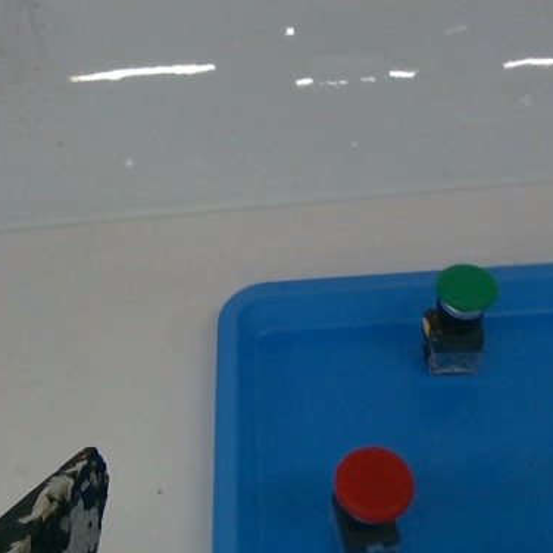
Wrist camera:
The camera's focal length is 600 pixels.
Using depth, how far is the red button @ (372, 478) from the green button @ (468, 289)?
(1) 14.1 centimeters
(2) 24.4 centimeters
1
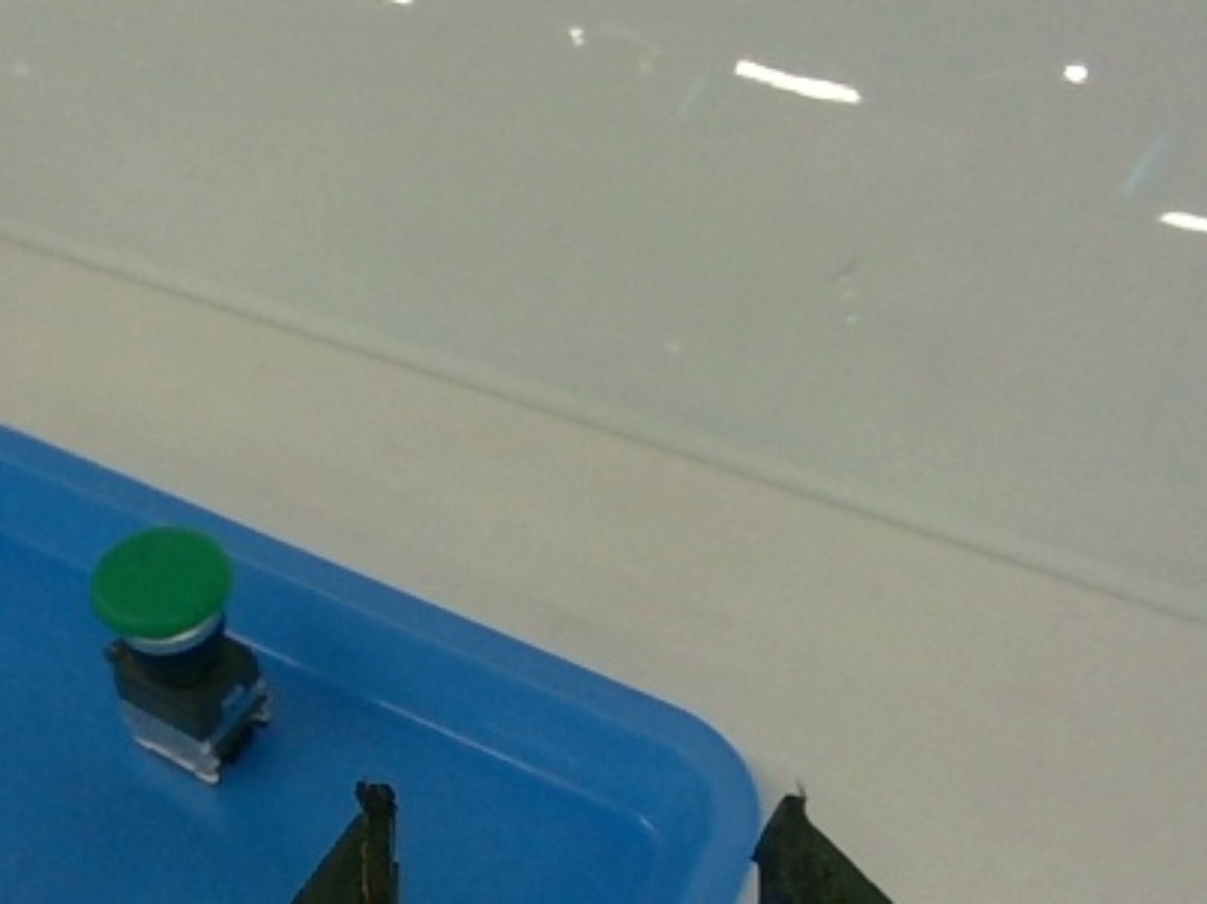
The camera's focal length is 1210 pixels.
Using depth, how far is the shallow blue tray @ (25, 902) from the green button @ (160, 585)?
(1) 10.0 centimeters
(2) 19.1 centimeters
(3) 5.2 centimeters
1
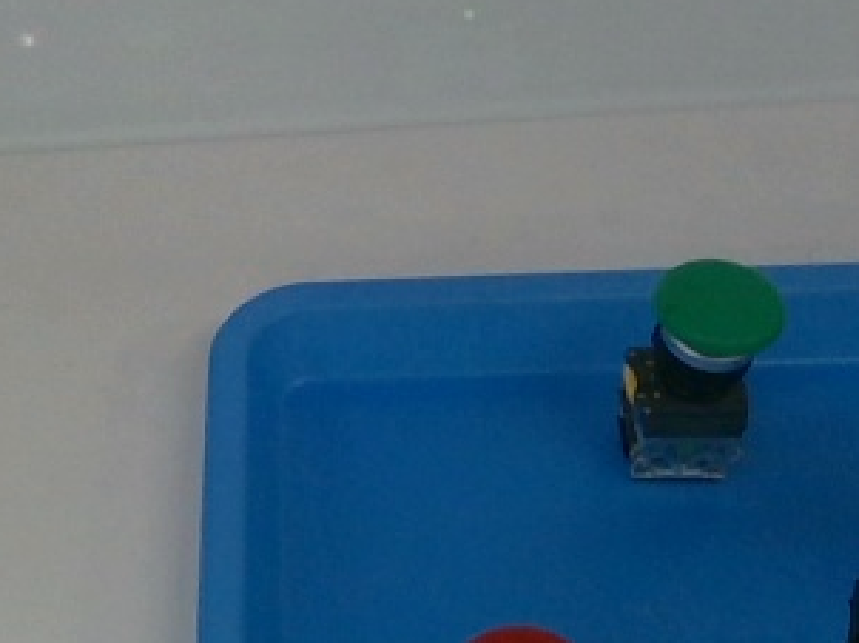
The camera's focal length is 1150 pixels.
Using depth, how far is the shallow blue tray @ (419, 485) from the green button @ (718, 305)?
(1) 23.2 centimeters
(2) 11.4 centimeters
2
